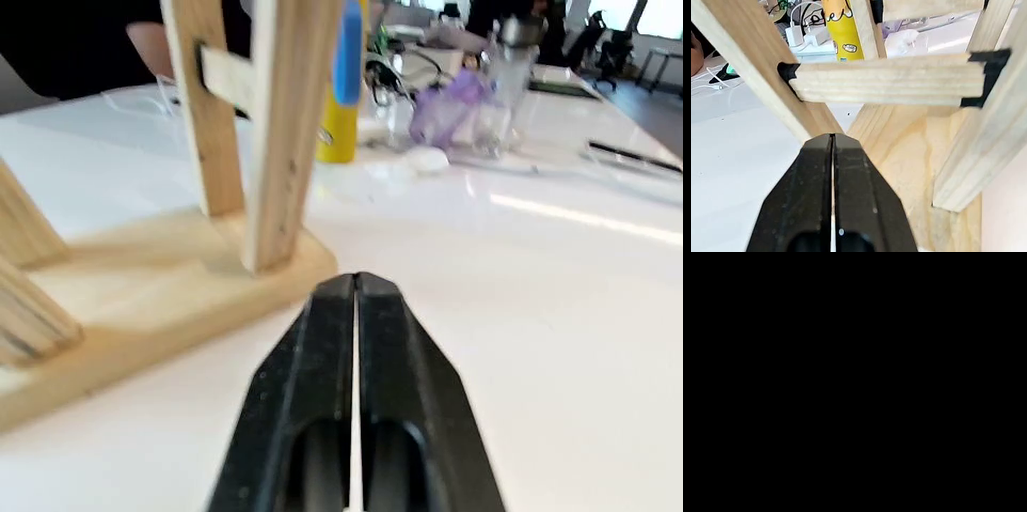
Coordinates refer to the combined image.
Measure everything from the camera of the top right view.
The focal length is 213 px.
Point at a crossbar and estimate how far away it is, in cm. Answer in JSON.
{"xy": [889, 79], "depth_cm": 9.7}
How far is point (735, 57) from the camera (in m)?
0.11
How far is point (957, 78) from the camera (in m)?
0.09
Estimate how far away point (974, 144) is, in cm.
9.9
